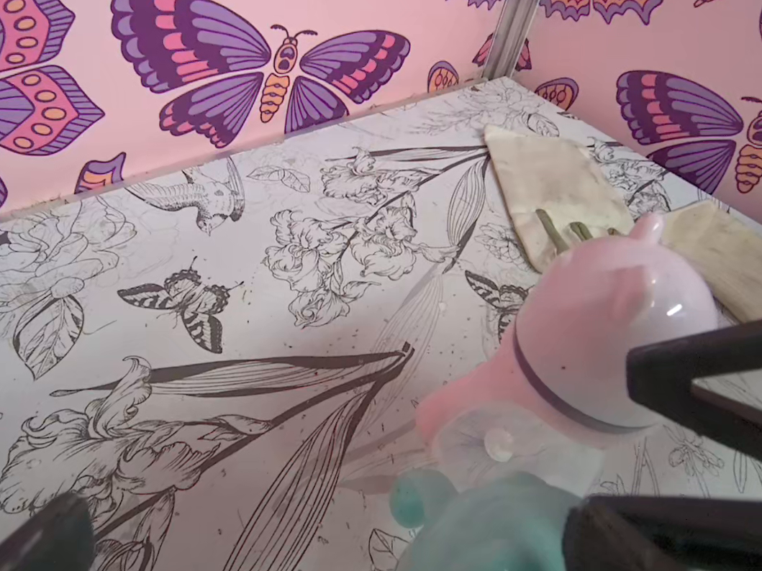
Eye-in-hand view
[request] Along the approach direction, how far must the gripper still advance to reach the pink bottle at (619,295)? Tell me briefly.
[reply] Approximately 8.6 cm.
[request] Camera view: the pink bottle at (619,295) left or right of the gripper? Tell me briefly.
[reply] Right, judging by the image.
